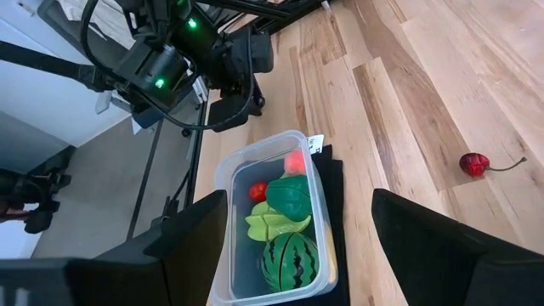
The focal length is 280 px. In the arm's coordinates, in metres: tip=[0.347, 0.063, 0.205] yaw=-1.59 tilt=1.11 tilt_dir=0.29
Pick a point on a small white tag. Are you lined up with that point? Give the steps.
Small white tag: at (316, 139)
Spot straight below the gripper: (409, 294)
Error right in the picture: about -0.067 m
Error up in the picture: about 0.203 m
Picture right, in the arm's axes = (cos(yaw), sin(yaw)) = (cos(-1.59), sin(-1.59)) = (-0.019, -1.000)
Picture up, in the arm's axes = (-sin(yaw), cos(yaw)) = (1.000, -0.019)
Move = error right * picture right + error up * picture up = -0.067 * (-0.019, -1.000) + 0.203 * (1.000, -0.019) = (0.204, 0.063) m
Goal = tip + move = (0.347, 0.063) + (0.204, 0.063) = (0.551, 0.126) m
Length of the move = sqrt(0.204^2 + 0.063^2) = 0.214 m
Lined up (within 0.02 m)? 0.214 >= 0.02, so no
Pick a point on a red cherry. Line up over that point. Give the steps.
Red cherry: at (474, 164)
Spot straight below the gripper: (409, 294)
Error right in the picture: about 0.091 m
Error up in the picture: about 0.100 m
Picture right, in the arm's axes = (cos(yaw), sin(yaw)) = (cos(-1.59), sin(-1.59)) = (-0.019, -1.000)
Picture up, in the arm's axes = (-sin(yaw), cos(yaw)) = (1.000, -0.019)
Move = error right * picture right + error up * picture up = 0.091 * (-0.019, -1.000) + 0.100 * (1.000, -0.019) = (0.098, -0.093) m
Goal = tip + move = (0.347, 0.063) + (0.098, -0.093) = (0.445, -0.030) m
Length of the move = sqrt(0.098^2 + (-0.093)^2) = 0.135 m
Lined up to begin with (within 0.02 m)? 0.135 >= 0.02, so no
